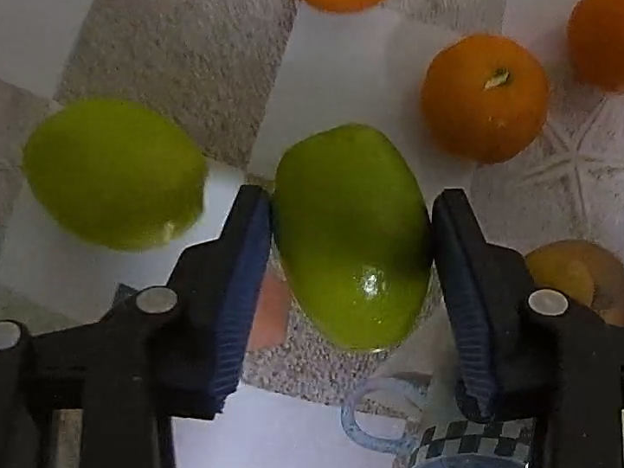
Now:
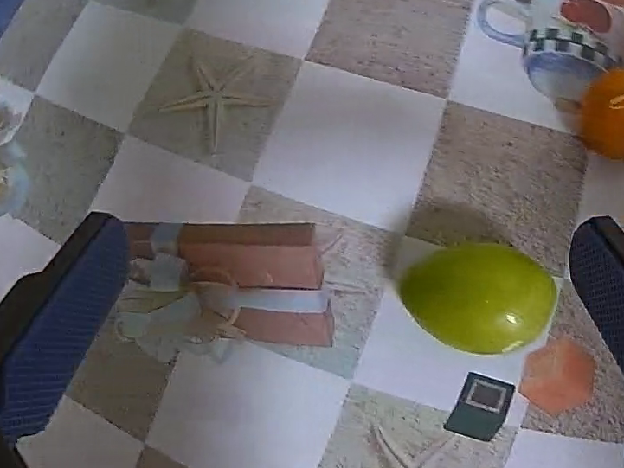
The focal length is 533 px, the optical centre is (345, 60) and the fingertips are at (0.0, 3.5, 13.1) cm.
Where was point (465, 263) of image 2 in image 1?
[79, 126]
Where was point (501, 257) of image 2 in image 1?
[121, 120]
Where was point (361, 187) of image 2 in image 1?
[16, 42]
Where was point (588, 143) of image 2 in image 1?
out of view
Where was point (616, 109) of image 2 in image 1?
out of view
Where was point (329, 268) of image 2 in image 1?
out of view
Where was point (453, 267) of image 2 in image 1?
[68, 132]
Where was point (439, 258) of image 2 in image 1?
[56, 120]
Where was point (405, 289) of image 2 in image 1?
[28, 161]
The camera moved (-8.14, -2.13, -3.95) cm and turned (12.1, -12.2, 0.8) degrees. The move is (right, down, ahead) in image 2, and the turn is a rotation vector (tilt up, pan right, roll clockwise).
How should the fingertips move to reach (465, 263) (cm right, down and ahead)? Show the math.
Same point in image 1: (79, 126)
Lens distortion: too large to triangulate
Depth ≈ 16.3 cm
Right of the camera ≈ 3.9 cm
Down from the camera ≈ 6.7 cm
From the fingertips = (right, down, depth) − fingertips = (3.9, 6.7, 16.3) − (0.0, 3.5, 13.1) = (3.9, 3.2, 3.2) cm
Between the fingers? no
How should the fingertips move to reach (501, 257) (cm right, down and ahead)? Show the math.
Same point in image 1: (121, 120)
Lens distortion: too large to triangulate
Depth ≈ 16.3 cm
Right of the camera ≈ 5.2 cm
Down from the camera ≈ 6.5 cm
From the fingertips = (right, down, depth) − fingertips = (5.2, 6.5, 16.3) − (0.0, 3.5, 13.1) = (5.2, 3.0, 3.2) cm
Between the fingers? no
